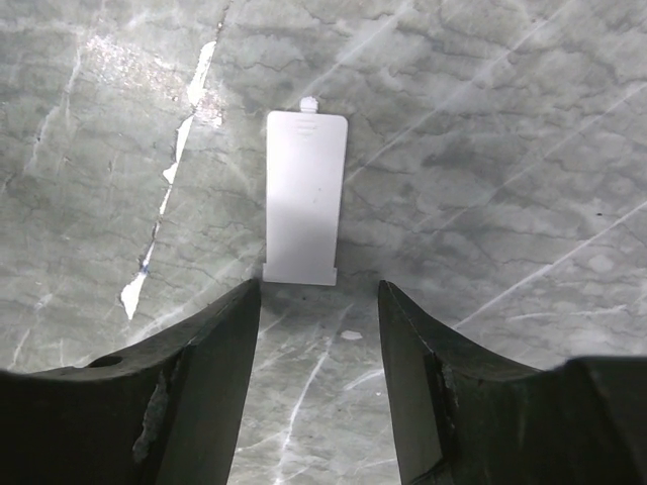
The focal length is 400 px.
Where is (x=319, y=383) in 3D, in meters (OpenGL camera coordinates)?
(-0.005, -0.064, -0.178)

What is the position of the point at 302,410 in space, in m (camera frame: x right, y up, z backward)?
(-0.013, -0.080, -0.187)

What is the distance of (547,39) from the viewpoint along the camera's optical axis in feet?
0.361

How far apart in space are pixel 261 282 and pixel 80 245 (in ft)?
0.216

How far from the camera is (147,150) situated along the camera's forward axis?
125mm

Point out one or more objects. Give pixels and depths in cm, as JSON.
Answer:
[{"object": "white battery cover", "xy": [303, 207], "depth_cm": 13.5}]

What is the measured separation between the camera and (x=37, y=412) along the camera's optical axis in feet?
0.139

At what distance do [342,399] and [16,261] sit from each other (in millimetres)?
143

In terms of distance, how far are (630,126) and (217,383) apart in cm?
14.2

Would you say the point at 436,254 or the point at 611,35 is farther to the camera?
the point at 436,254

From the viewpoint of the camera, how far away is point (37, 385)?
0.042m

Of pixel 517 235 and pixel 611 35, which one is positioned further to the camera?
pixel 517 235

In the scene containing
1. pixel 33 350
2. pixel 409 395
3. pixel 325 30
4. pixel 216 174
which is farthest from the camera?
pixel 33 350

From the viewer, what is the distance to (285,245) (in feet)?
0.466

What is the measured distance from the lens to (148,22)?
0.352 feet

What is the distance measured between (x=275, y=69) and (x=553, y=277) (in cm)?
12.4

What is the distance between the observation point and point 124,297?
0.504 feet

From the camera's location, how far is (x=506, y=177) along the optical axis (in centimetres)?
13.0
